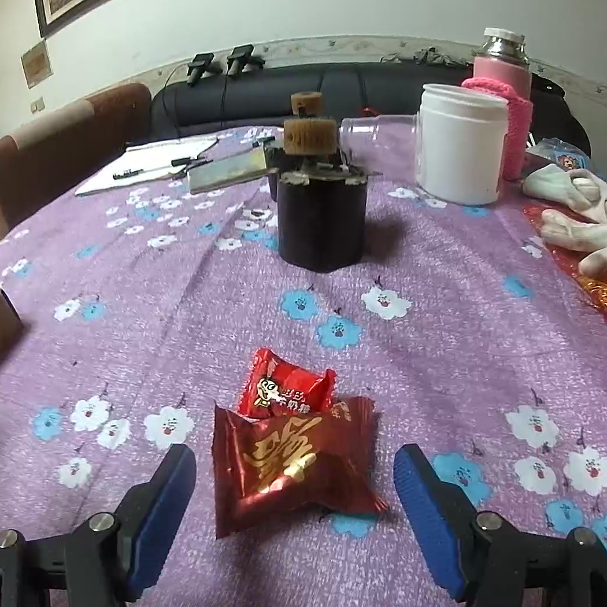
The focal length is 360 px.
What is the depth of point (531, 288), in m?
0.178
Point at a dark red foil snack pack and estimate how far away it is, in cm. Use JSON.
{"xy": [273, 465], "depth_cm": 11.8}
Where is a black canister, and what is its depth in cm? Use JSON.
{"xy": [321, 199], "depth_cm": 19.0}
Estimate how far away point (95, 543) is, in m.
0.062
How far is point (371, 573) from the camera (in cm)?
10.7
